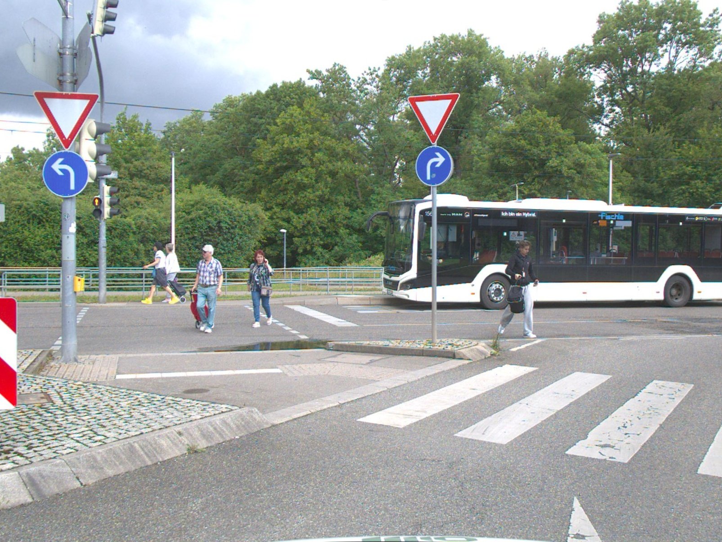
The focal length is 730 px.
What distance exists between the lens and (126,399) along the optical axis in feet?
22.9

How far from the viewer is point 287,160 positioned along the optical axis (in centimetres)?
6336

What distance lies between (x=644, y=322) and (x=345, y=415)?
11.4 m

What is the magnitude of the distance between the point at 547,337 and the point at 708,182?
46.6 m

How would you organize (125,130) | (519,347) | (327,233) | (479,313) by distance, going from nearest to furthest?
(519,347) < (479,313) < (327,233) < (125,130)

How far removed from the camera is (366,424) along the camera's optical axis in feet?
22.1

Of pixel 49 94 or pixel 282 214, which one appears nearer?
pixel 49 94

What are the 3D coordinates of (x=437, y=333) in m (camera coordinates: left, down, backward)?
(-1.46, 1.15, -14.02)

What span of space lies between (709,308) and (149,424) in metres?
19.1

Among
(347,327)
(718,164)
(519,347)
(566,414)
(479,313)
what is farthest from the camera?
(718,164)

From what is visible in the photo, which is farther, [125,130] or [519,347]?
[125,130]

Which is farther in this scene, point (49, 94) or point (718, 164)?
point (718, 164)

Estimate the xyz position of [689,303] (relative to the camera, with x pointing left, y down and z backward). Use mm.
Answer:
(-10513, 986, -23016)

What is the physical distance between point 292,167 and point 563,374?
187 ft

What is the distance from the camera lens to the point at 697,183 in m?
53.0

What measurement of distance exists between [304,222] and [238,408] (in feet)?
176

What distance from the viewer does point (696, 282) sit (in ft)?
71.8

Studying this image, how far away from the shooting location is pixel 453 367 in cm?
987

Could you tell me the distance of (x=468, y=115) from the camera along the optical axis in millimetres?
68249

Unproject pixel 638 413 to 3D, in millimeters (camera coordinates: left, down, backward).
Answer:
(-2779, 1356, -7222)

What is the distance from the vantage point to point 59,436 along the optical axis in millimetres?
5516

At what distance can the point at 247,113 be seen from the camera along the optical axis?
77592 millimetres

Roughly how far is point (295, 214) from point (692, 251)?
4118 centimetres
